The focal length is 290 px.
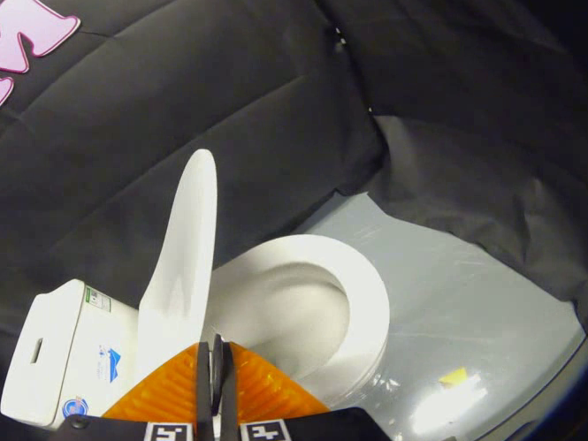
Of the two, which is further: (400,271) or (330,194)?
(330,194)

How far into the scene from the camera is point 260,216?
1.093 m

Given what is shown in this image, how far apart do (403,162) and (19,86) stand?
4.189 ft

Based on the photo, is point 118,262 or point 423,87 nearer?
point 423,87

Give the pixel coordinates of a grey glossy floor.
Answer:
(479,315)

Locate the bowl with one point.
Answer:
(288, 310)

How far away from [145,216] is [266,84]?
2.079 feet

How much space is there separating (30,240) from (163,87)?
77.5 cm

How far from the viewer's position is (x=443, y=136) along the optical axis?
28.96 inches

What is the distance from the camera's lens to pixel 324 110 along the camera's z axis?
90.6 cm

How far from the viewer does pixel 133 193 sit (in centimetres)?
78.7

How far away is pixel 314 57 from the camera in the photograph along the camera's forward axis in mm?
764

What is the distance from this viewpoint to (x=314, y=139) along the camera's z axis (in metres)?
0.966

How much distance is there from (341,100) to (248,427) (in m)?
1.026

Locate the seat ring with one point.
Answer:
(359, 297)

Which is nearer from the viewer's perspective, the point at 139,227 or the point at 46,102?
the point at 46,102

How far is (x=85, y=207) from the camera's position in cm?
72.9

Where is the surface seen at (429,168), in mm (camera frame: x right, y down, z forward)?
(489, -201, 902)

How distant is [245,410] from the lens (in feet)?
0.267

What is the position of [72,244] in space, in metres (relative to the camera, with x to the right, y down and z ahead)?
(-0.771, 0.100, 0.779)

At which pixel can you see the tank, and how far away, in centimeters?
[64,350], 31.1 centimeters
